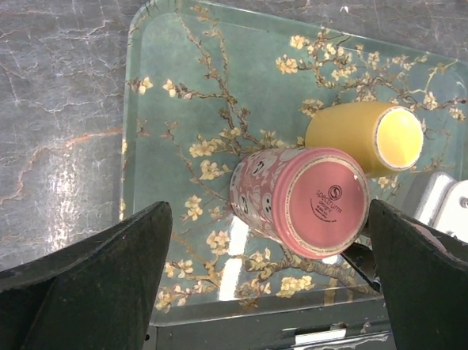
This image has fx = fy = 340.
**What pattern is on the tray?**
blossoming branches

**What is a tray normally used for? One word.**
carrying

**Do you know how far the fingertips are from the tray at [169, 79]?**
22.1 cm

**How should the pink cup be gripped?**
gently, around its sides

